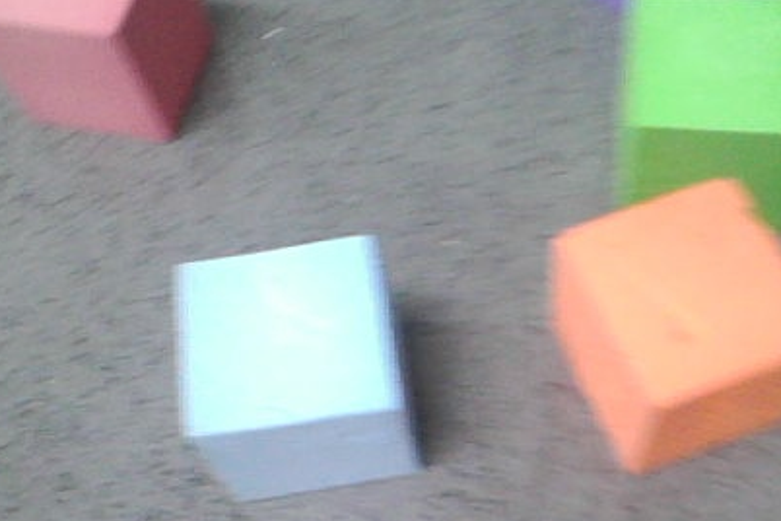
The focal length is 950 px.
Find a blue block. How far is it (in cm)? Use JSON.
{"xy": [294, 399], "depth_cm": 27.2}
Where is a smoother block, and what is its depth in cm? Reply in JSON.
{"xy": [696, 331], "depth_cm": 27.5}
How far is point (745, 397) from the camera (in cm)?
28.7
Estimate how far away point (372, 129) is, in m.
0.388
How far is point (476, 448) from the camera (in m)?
0.326
